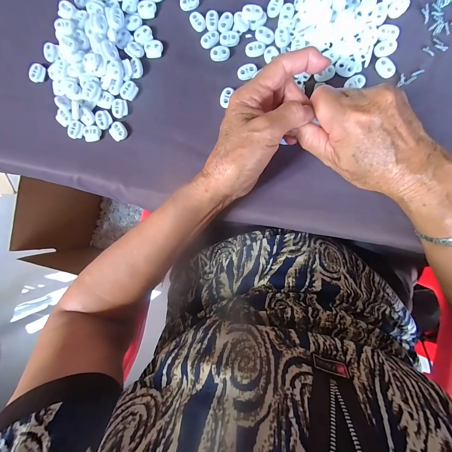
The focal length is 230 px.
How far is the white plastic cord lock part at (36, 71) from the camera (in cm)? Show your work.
Endpoints: (37, 63), (37, 83)
Actual size: about 2.5 cm
Size in pixels = 83 - 63 = 20 px
Distance = focal length * actual size / size in pixels = 230 * 2.5 / 20 = 28.8 cm
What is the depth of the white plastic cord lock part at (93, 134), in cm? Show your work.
Endpoints: (82, 133), (102, 133)
Actual size: about 2.4 cm
Size in pixels = 102 - 82 = 20 px
Distance = focal length * actual size / size in pixels = 230 * 2.4 / 20 = 27.6 cm
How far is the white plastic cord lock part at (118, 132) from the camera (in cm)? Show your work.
Endpoints: (113, 122), (124, 139)
Actual size: about 2.5 cm
Size in pixels = sqrt((124 - 113)^2 + (139 - 122)^2) = 20 px
Distance = focal length * actual size / size in pixels = 230 * 2.5 / 20 = 28.8 cm
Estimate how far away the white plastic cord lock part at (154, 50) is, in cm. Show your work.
Endpoints: (143, 49), (163, 49)
Actual size: about 2.3 cm
Size in pixels = 163 - 143 = 20 px
Distance = focal length * actual size / size in pixels = 230 * 2.3 / 20 = 26.4 cm
